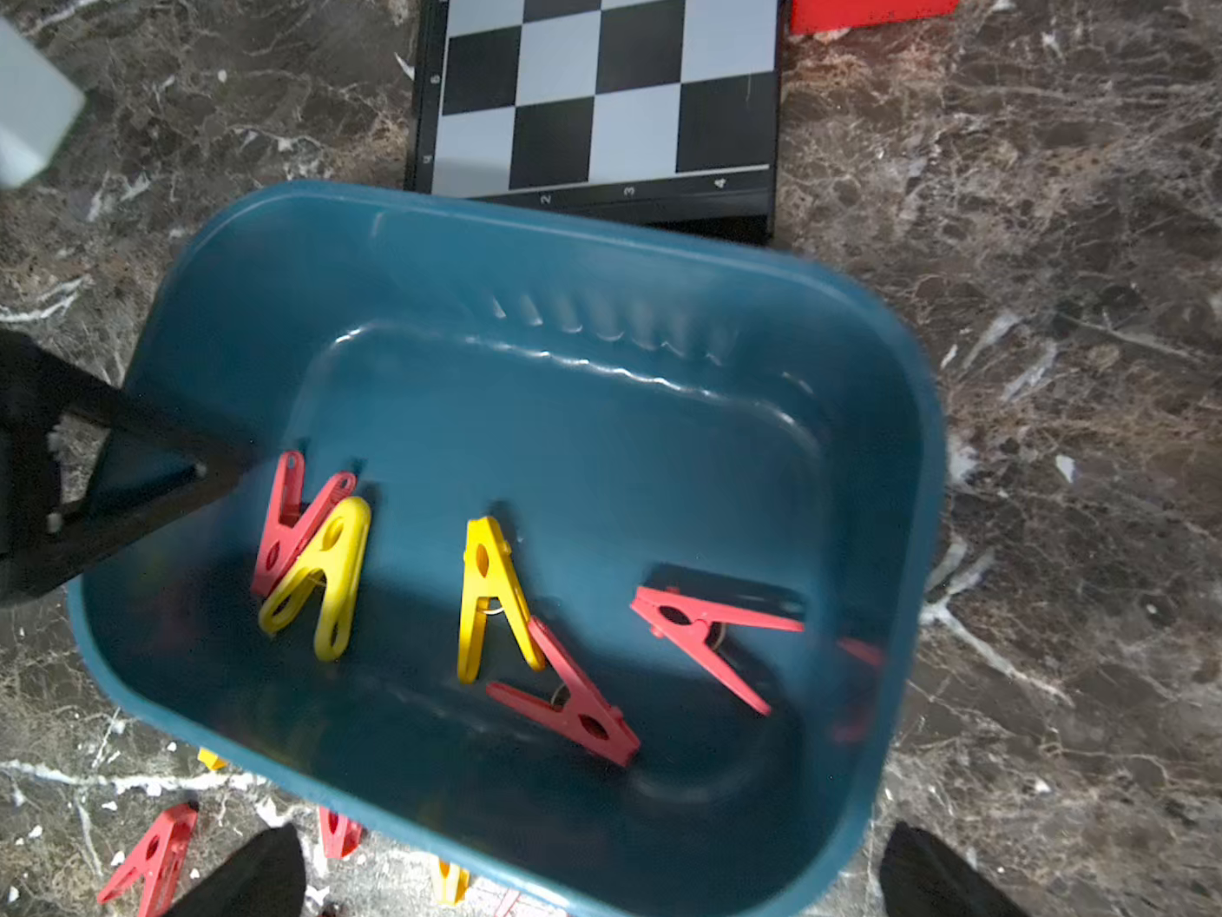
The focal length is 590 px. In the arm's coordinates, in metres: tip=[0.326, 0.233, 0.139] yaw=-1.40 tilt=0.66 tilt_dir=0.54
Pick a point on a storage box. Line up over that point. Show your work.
Storage box: pixel (577, 414)
Where the gripper would land: (679, 722)
Offset right in the image: about -0.037 m
Offset up in the image: about 0.107 m
Image right, in the arm's axes = (cos(yaw), sin(yaw)) = (cos(-1.40), sin(-1.40)) = (0.170, -0.985)
Image up, in the arm's axes = (-sin(yaw), cos(yaw)) = (0.985, 0.170)
Move = offset right * image right + offset up * image up = -0.037 * (0.170, -0.985) + 0.107 * (0.985, 0.170) = (0.099, 0.055) m
Goal = tip + move = (0.326, 0.233) + (0.099, 0.055) = (0.425, 0.288) m
Length of the move = sqrt(0.099^2 + 0.055^2) = 0.113 m
Lined up to begin with (within 0.02 m)? 0.113 >= 0.02, so no
